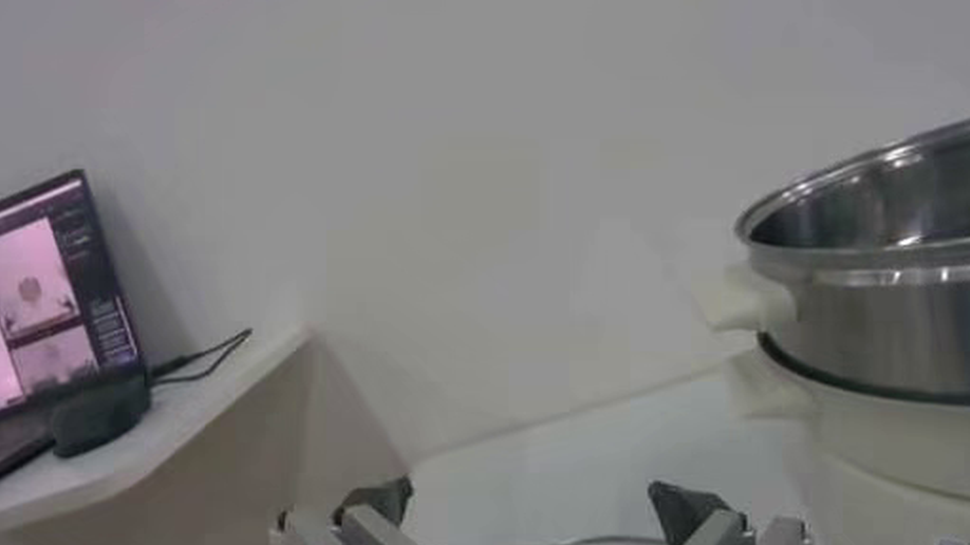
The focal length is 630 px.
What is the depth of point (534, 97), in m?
0.654
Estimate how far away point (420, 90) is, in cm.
66.4
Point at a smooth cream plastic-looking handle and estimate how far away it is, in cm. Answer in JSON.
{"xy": [746, 302], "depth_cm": 34.2}
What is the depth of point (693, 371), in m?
0.722
